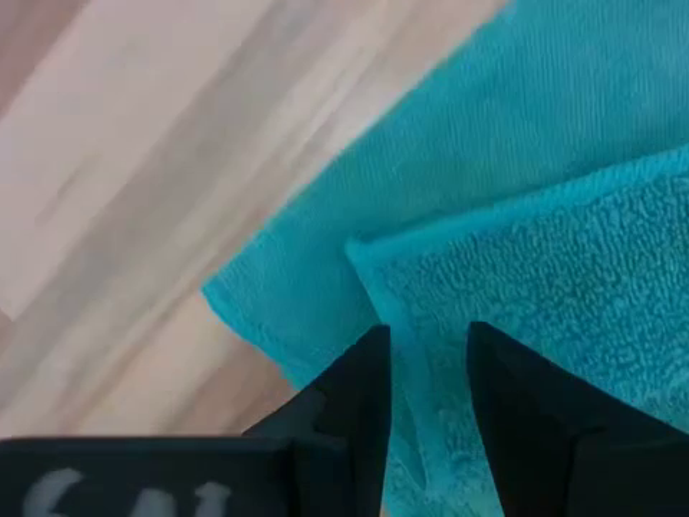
> Between the spot at pixel (541, 65) and the spot at pixel (25, 323), how much farther out is the latter?
Options: 0.080 m | 0.019 m | 0.039 m
0.039 m
> Between the spot at pixel (431, 399) and the spot at pixel (40, 348), how much farther out is the latter?
0.029 m.
> Quick one: depth of the spot at pixel (160, 142)?
Options: 0.086 m | 0.145 m | 0.051 m
0.145 m
> Distance from the spot at pixel (160, 142) to the spot at pixel (411, 122)?
Options: 0.038 m | 0.076 m
0.076 m
> Quick one: depth of the spot at pixel (228, 26)?
Options: 0.034 m | 0.139 m | 0.069 m
0.139 m
> camera to the spot at pixel (411, 122) distance pls
Options: 0.127 m | 0.441 m | 0.824 m | 0.236 m
0.127 m
